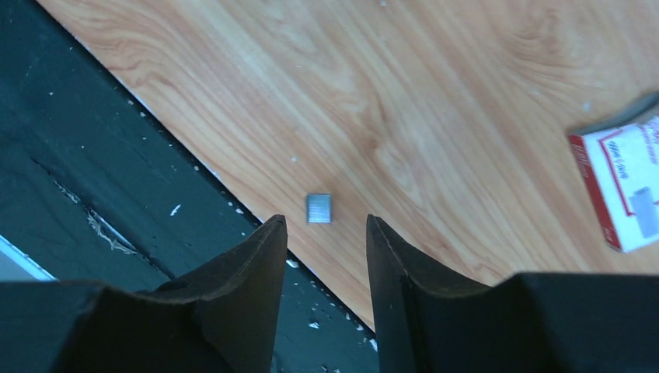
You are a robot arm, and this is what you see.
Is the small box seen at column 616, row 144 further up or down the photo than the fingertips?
up
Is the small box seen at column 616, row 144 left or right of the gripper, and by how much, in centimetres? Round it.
right 13 centimetres
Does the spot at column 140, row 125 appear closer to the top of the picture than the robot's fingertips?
yes
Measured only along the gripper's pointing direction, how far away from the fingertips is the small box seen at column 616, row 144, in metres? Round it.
0.03 metres
